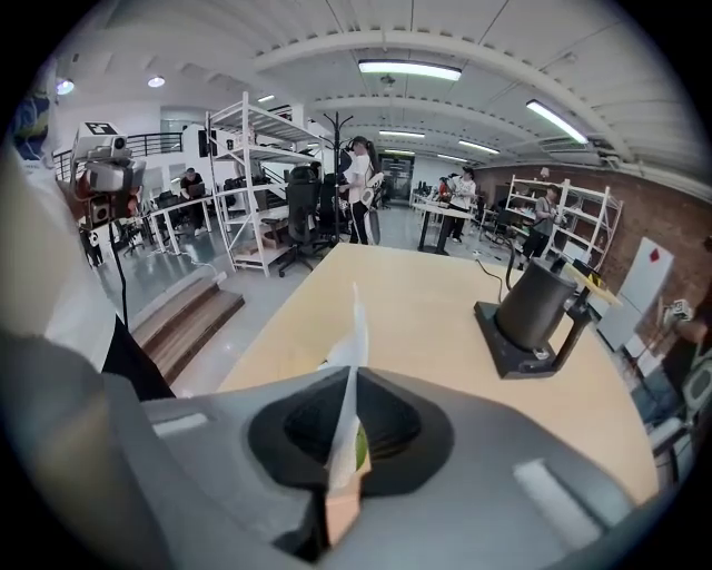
What's the z-distance of the spot at pixel (284, 268) from the camera in cm? Return JSON. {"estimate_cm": 189.2}
What's the distance from my viewpoint to the spot at pixel (500, 356) in cm? Return JSON. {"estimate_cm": 23.7}
Determine whether the spot at pixel (213, 332) or the spot at pixel (314, 252) is closer to the camera. Return JSON. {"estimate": "spot at pixel (213, 332)"}
How much farther than the spot at pixel (328, 343) is the spot at pixel (225, 324) from the camera in cm? Return JSON. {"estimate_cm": 93.1}
Estimate the distance that separates the spot at pixel (270, 332) and the spot at pixel (314, 252). Give it in cm. Return JSON. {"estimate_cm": 216.8}
Could you work out the distance between the spot at pixel (284, 268) and the spot at pixel (225, 324) in cm? Return JSON. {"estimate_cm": 90.3}
Guess how far the spot at pixel (270, 332) is from the lens. Give it in cm. Return JSON. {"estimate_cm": 30.1}
